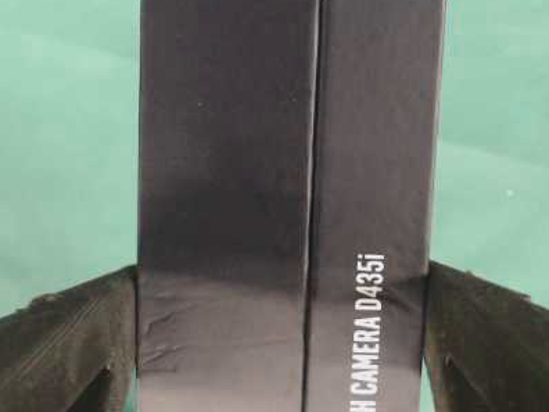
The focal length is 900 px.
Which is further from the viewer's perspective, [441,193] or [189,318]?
[441,193]

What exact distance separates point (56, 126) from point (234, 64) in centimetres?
39.7

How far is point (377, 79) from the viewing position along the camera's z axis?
0.460 ft

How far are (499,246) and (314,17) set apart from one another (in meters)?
0.38

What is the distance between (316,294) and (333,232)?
11mm

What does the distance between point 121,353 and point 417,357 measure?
0.159 ft

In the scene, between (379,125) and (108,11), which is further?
(108,11)

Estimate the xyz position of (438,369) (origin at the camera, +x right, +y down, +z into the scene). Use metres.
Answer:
(0.026, 0.026, 0.141)

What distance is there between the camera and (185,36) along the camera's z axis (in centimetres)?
14.0

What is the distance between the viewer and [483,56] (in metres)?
0.48

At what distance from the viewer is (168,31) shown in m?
0.14

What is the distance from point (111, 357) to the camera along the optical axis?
14.0 cm

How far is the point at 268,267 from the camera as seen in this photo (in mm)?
145

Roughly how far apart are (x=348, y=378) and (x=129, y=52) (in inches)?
15.20

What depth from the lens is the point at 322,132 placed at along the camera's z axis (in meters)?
0.14

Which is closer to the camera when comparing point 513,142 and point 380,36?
point 380,36

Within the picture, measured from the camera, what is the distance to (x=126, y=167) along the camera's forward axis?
51.7 cm

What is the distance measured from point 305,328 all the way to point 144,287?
0.03 metres

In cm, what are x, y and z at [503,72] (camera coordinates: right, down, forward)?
(12.2, -7.0, 48.0)

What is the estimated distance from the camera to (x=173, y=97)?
0.465 feet

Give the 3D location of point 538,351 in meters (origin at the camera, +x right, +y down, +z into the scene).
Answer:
(0.031, 0.017, 0.105)
